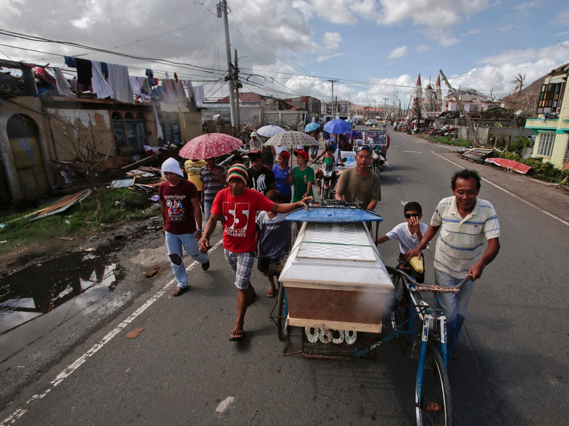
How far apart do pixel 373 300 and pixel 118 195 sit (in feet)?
29.4

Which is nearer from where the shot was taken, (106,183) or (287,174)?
(287,174)

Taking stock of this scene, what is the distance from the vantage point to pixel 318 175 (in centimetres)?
822

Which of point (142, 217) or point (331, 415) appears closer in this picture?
point (331, 415)

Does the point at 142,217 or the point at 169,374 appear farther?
the point at 142,217

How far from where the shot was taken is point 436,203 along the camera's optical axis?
8.68 m

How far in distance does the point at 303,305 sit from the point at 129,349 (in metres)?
2.22

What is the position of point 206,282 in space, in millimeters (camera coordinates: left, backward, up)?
(1189, -4910, -1069)

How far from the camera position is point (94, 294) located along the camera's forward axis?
4.75m

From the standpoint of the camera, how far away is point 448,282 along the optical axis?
2.85m

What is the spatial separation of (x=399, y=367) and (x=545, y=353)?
1.59 meters

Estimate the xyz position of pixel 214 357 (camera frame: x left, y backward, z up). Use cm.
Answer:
(71, -328, -148)

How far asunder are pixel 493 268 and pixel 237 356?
4.27 meters

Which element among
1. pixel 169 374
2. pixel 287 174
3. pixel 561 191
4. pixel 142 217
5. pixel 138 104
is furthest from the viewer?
pixel 138 104

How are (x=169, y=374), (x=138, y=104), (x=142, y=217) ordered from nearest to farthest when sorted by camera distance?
(x=169, y=374) < (x=142, y=217) < (x=138, y=104)

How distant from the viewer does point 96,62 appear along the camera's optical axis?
12.6 metres

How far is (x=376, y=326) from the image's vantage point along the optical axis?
2369 mm

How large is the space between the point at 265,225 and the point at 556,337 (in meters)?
3.56

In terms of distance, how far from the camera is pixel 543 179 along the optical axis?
13237 mm

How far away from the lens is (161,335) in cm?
371

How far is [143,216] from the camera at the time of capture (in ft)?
27.3

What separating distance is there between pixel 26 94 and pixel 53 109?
3.31 ft

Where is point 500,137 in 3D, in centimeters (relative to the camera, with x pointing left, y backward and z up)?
(-1775, -2493, 620)
